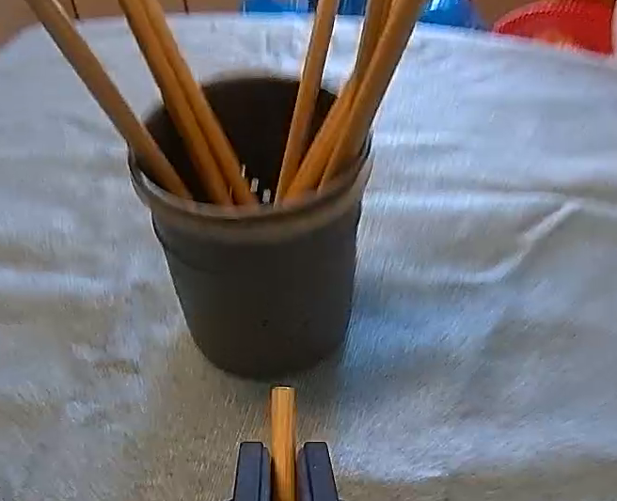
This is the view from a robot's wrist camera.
Q: how far away is the spot at pixel (205, 135) from the camera in this shot
Report lengths in m. Answer in a sentence.
A: Relative to the camera, the spot at pixel (205, 135) sits at a depth of 0.209 m.
Q: Could you figure out which of the spot at pixel (235, 385) and the spot at pixel (338, 113) is farther away? Answer in a sentence.
A: Comparing the spot at pixel (235, 385) with the spot at pixel (338, 113), the object at greater depth is the spot at pixel (235, 385).
Q: Depth reading at the spot at pixel (228, 473) (m)? Answer in a sentence.
A: Relative to the camera, the spot at pixel (228, 473) sits at a depth of 0.210 m.
Q: Give me the range from the camera to the spot at pixel (241, 429). Report lengths in m. Answer in a sentence.
A: The spot at pixel (241, 429) appears at a camera distance of 0.223 m.
Q: Checking: how far is the spot at pixel (505, 424) from my camera right now (m)? Answer in a sentence.
A: Measured from the camera, the spot at pixel (505, 424) is 0.218 m away.
Q: Give the depth of the spot at pixel (202, 151) relative to the camera. Report lengths in m. Answer in a sentence.
A: The distance between the lens and the spot at pixel (202, 151) is 0.209 m.
Q: Please estimate how far the spot at pixel (235, 385) lies from the spot at pixel (202, 151). Report lengths in m. Answer in a sentence.
A: The estimated distance from the spot at pixel (202, 151) to the spot at pixel (235, 385) is 0.098 m.
